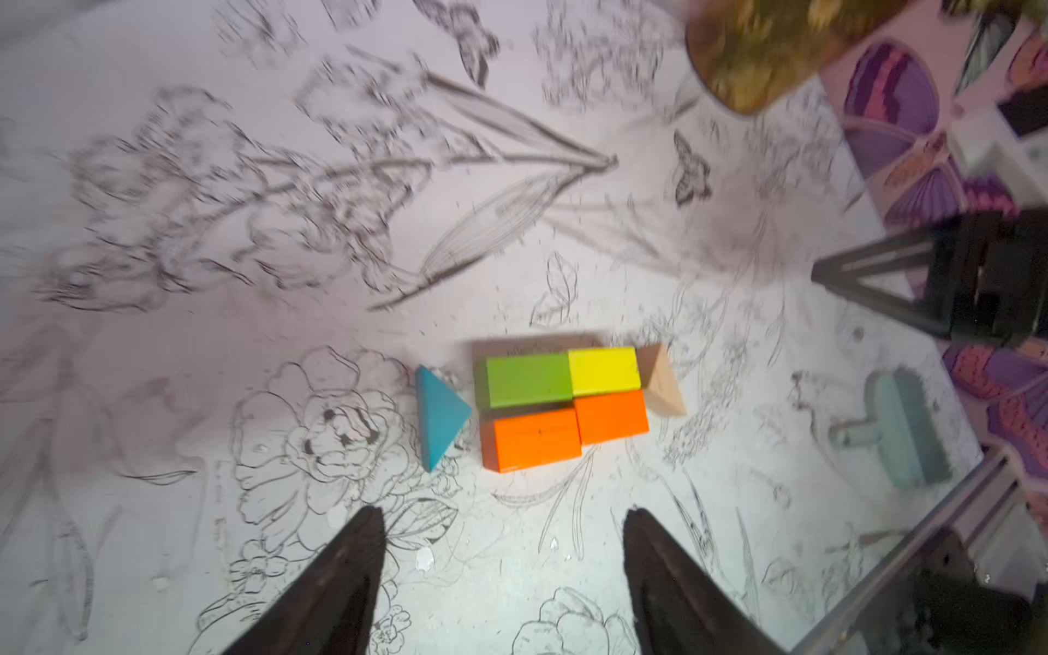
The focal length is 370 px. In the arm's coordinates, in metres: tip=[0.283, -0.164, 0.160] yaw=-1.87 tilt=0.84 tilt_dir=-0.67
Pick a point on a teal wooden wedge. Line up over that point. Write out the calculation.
Teal wooden wedge: pixel (440, 417)
Going straight down, the gripper lands at: (417, 478)
Error right in the picture: about 0.006 m
Error up in the picture: about 0.033 m
Picture right, in the arm's axes = (cos(yaw), sin(yaw)) = (cos(-1.87), sin(-1.87)) = (-0.295, -0.956)
Picture up, in the arm's axes = (-sin(yaw), cos(yaw)) = (0.956, -0.295)
Move = error right * picture right + error up * picture up = 0.006 * (-0.295, -0.956) + 0.033 * (0.956, -0.295) = (0.030, -0.015) m
New position = tip + move = (0.283, -0.164) + (0.030, -0.015) = (0.313, -0.179) m
Distance to move = sqrt(0.030^2 + (-0.015)^2) = 0.034 m
Lined up already (within 0.02 m)? 0.034 >= 0.02, so no
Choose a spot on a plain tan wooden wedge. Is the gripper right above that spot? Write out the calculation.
Plain tan wooden wedge: pixel (661, 383)
Going straight down, the gripper lands at: (417, 478)
Error right in the picture: about 0.175 m
Error up in the picture: about 0.060 m
Picture right, in the arm's axes = (cos(yaw), sin(yaw)) = (cos(-1.87), sin(-1.87)) = (-0.295, -0.956)
Picture up, in the arm's axes = (-sin(yaw), cos(yaw)) = (0.956, -0.295)
Move = error right * picture right + error up * picture up = 0.175 * (-0.295, -0.956) + 0.060 * (0.956, -0.295) = (0.006, -0.185) m
New position = tip + move = (0.283, -0.164) + (0.006, -0.185) = (0.289, -0.349) m
Distance to move = sqrt(0.006^2 + (-0.185)^2) = 0.185 m
Lined up (within 0.02 m)? 0.185 >= 0.02, so no
